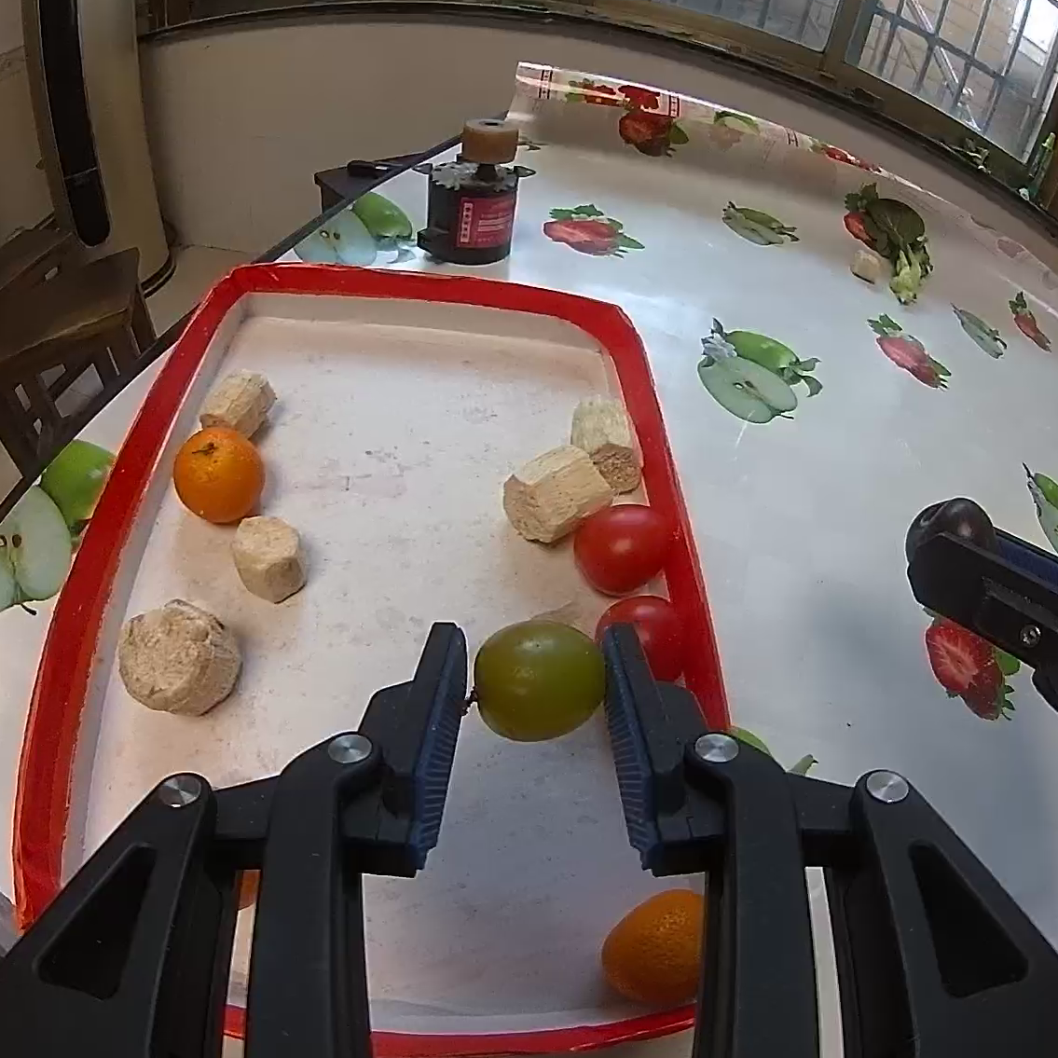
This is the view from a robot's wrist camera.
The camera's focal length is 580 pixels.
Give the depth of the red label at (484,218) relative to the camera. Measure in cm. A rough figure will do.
I'd say 32 centimeters.
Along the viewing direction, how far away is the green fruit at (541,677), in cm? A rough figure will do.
The depth is 11 centimeters.
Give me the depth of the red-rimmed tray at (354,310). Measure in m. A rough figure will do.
0.27 meters or so.
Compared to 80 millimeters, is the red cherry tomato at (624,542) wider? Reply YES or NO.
NO.
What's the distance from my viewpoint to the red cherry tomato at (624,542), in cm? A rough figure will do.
The depth is 19 centimeters.
